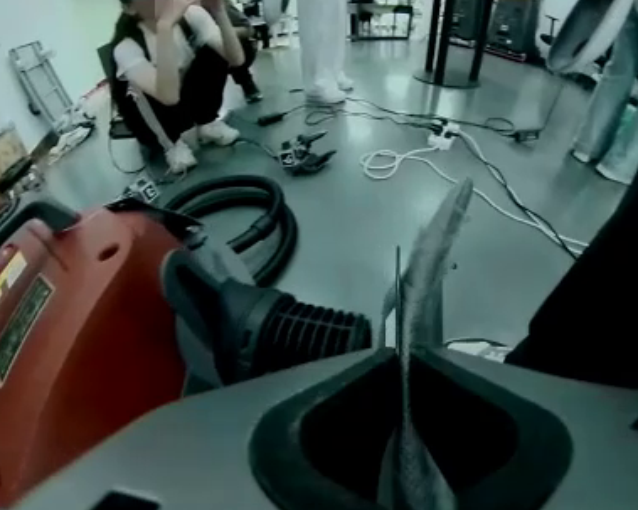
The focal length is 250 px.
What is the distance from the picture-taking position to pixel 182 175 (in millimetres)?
1040

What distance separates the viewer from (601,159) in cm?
62.1

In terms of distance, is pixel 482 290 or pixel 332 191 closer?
pixel 482 290

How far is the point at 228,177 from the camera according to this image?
854 millimetres

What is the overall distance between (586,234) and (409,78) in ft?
5.58

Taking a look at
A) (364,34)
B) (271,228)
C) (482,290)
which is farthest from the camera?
(364,34)

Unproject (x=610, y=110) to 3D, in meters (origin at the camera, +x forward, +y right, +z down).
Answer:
(0.488, 1.157, -0.601)

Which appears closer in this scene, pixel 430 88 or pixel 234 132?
pixel 234 132

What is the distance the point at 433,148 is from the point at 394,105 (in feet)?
1.79

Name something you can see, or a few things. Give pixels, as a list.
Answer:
- red vacuum cleaner (36, 310)

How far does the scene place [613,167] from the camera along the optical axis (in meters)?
0.56

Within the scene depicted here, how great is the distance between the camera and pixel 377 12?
3.08 metres

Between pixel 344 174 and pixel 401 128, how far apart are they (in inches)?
17.58

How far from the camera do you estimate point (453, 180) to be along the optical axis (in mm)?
746

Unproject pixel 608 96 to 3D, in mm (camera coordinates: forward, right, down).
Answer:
(468, 1135, -654)

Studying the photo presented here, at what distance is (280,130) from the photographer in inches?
46.07

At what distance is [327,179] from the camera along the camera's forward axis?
856 millimetres

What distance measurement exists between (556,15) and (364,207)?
424.8 centimetres
